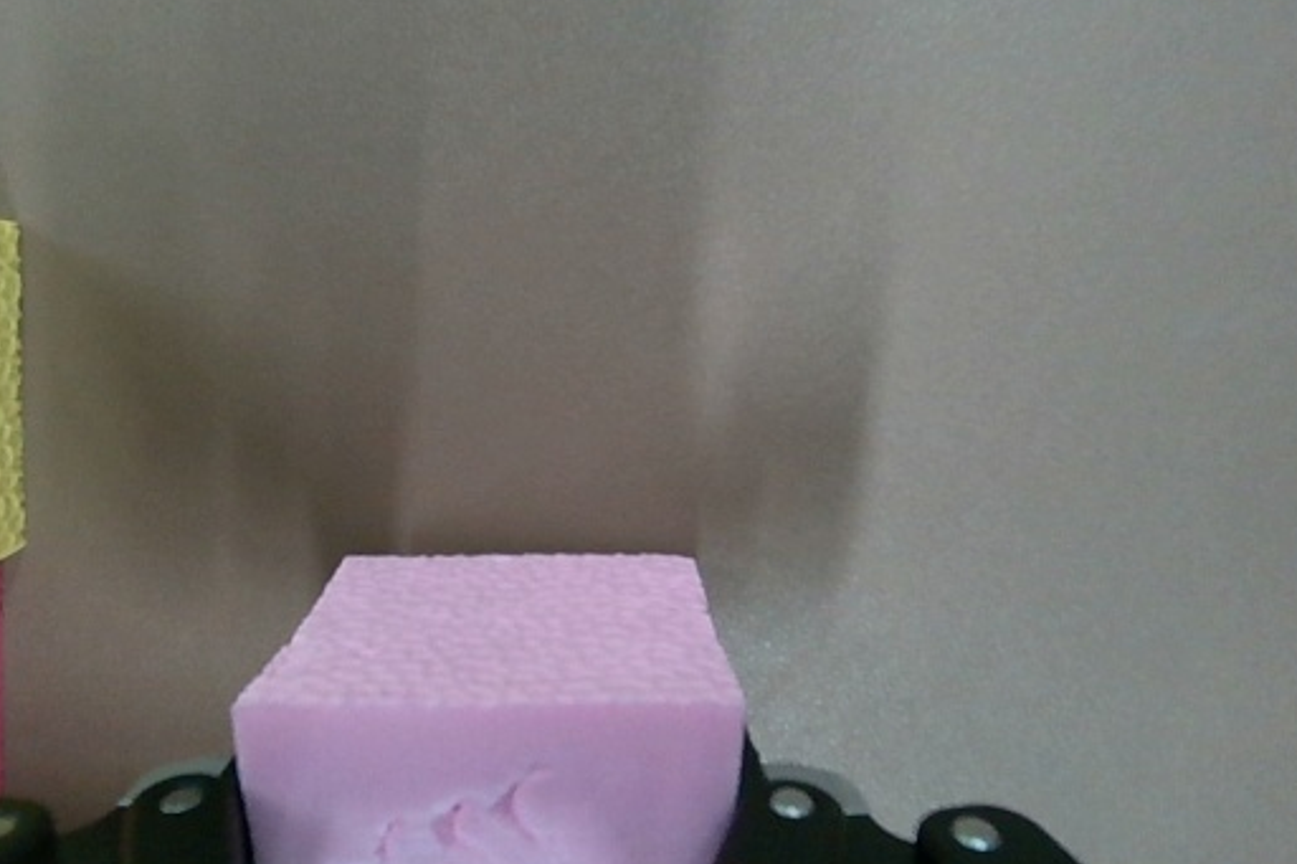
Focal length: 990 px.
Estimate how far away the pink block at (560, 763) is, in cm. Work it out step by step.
True size: about 5.8 cm
Endpoints: (239, 763), (738, 763)
Size in the image = 738 - 239 = 499 px
Distance from the camera = focal length * true size / size in the image = 990 * 5.8 / 499 = 11.5 cm
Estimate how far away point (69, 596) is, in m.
0.182
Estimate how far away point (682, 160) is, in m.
0.165
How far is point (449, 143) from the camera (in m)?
0.167
